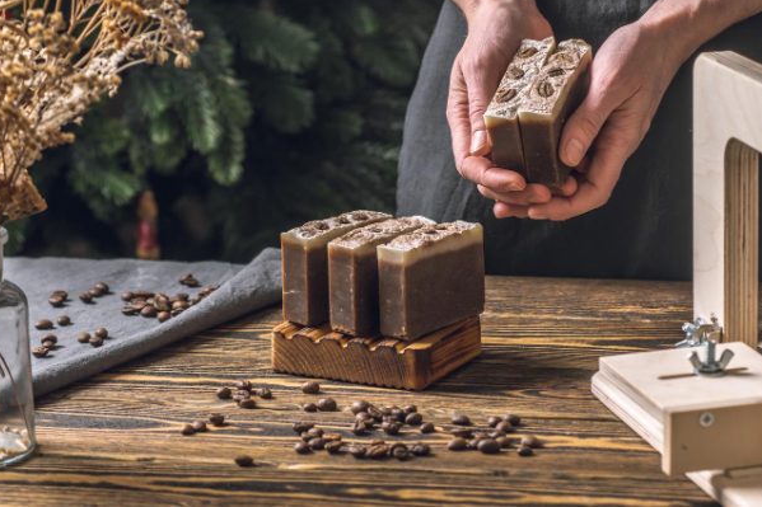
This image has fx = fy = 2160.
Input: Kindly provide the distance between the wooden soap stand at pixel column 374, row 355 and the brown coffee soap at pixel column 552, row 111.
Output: 0.7 feet
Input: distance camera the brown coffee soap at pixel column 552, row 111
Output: 4.5 feet
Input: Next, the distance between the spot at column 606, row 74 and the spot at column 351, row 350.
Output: 0.9 feet
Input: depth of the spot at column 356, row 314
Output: 4.4 feet
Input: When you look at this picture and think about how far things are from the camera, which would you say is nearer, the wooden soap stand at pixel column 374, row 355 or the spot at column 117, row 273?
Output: the wooden soap stand at pixel column 374, row 355
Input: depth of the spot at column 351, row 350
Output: 4.4 feet
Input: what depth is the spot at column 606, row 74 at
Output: 4.8 feet
